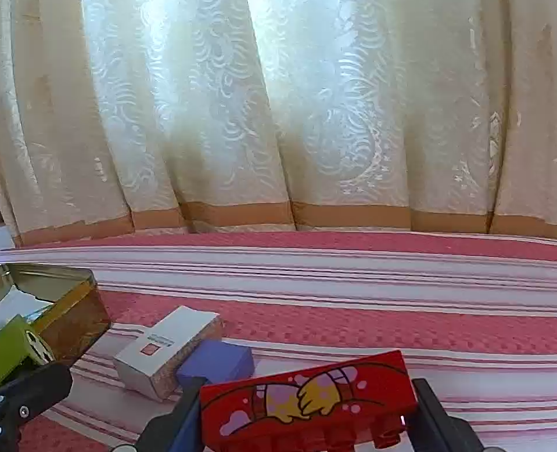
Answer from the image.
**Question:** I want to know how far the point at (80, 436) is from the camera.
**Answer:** about 17.4 cm

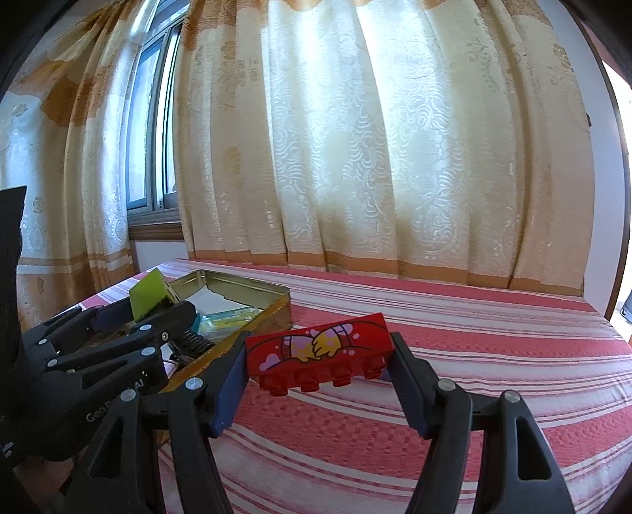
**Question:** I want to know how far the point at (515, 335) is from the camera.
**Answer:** about 26.0 cm

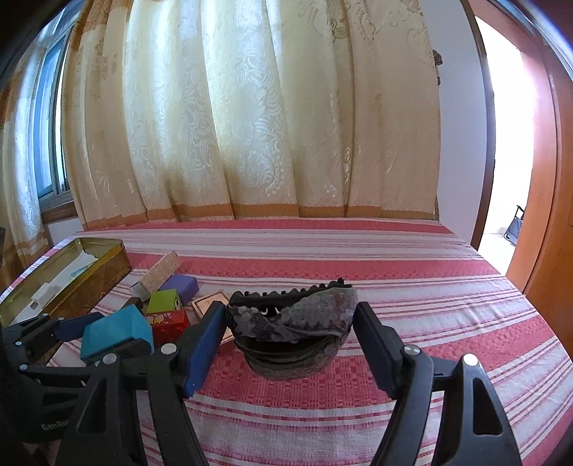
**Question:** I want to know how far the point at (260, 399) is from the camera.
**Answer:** about 14.1 cm

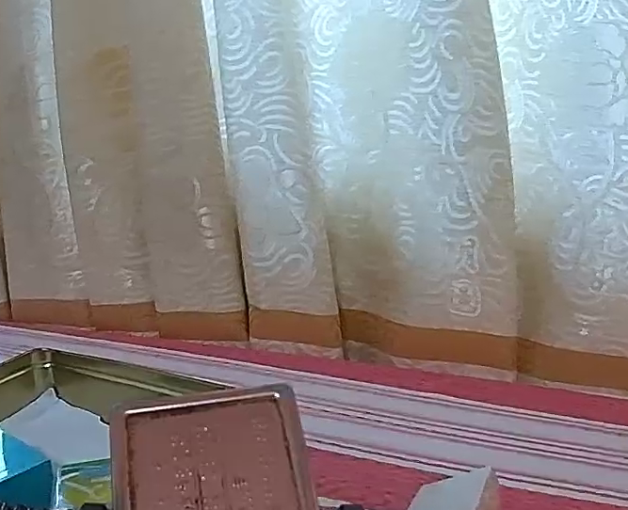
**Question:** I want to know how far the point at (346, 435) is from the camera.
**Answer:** about 37.3 cm

